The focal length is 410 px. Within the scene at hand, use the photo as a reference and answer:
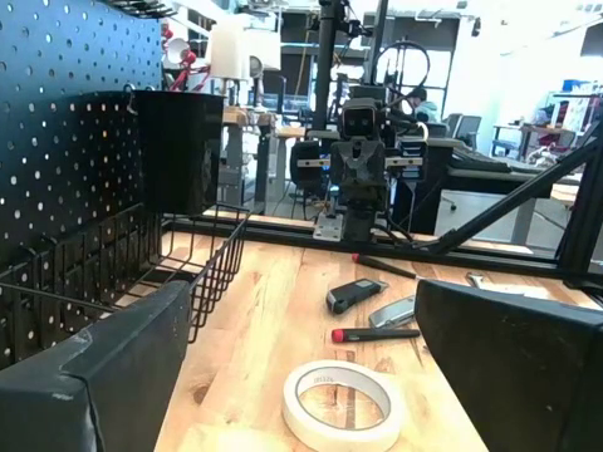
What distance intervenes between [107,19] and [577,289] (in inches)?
30.23

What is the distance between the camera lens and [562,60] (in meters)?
4.76

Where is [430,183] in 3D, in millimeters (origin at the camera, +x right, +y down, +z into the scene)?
(391, -129, 1279)

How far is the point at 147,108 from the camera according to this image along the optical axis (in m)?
0.42

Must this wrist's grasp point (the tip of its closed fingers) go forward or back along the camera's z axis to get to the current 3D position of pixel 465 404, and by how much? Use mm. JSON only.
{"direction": "back", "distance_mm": 19}

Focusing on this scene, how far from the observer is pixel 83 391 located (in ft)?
0.18

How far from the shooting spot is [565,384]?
0.213 ft

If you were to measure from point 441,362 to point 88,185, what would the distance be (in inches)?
14.61

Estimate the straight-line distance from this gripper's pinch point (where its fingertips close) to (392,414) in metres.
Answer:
0.27

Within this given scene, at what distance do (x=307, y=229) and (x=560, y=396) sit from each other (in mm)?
757

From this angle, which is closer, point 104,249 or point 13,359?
point 13,359

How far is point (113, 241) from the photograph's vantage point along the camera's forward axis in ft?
1.44

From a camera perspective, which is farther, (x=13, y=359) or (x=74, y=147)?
(x=74, y=147)

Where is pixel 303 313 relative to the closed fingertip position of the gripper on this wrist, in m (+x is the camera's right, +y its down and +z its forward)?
(-0.001, 0.092, 0.415)

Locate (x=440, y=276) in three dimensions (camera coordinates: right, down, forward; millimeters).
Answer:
(226, 84, 685)

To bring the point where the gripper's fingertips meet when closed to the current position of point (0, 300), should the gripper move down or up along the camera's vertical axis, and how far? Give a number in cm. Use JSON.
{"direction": "down", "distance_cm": 3.4}

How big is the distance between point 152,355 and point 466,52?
552.8cm

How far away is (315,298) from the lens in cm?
56.8

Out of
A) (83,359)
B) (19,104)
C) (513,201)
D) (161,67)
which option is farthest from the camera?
(513,201)

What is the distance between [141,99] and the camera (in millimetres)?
416

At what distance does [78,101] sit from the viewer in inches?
13.55

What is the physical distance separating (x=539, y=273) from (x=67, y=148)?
0.74 meters

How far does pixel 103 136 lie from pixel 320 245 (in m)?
0.46

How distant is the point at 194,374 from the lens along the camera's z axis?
1.253 feet

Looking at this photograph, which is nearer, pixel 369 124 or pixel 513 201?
pixel 369 124

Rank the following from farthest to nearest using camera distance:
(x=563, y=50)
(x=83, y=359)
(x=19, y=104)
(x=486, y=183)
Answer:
1. (x=563, y=50)
2. (x=486, y=183)
3. (x=19, y=104)
4. (x=83, y=359)

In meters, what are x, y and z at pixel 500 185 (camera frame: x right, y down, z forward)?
(0.587, -0.121, 1.247)
